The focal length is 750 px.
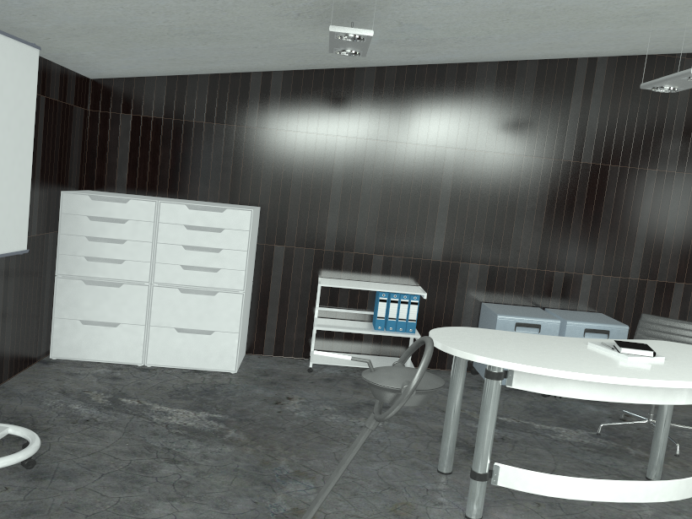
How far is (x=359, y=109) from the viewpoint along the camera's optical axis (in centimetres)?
573

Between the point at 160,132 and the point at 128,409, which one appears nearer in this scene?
the point at 128,409

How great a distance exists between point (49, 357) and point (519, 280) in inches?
139

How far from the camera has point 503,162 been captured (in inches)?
228

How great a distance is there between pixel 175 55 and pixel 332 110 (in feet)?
4.35

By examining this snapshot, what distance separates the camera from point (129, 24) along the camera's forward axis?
3900 millimetres

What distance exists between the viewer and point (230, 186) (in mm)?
5751

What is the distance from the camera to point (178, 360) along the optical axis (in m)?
5.31

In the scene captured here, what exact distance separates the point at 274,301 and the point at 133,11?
2736 millimetres

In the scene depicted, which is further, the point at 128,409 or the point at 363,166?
the point at 363,166

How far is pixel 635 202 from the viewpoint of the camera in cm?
585

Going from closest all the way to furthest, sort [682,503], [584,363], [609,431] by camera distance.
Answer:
[584,363], [682,503], [609,431]

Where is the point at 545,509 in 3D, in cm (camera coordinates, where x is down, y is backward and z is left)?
(117, -346, -93)

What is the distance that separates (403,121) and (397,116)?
2.7 inches

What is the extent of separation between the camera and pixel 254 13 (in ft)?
12.4

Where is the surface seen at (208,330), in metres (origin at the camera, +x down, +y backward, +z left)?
(0.50, -5.28, 0.96)

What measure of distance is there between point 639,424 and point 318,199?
2791mm

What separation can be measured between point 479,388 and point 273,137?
8.03ft

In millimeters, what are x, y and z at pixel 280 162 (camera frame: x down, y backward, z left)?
(-740, -5743, 497)

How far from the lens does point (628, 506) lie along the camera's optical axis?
357 centimetres

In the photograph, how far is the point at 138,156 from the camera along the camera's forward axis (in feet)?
18.7

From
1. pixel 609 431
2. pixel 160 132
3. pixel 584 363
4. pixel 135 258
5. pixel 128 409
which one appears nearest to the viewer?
pixel 584 363

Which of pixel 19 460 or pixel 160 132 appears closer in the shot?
pixel 19 460
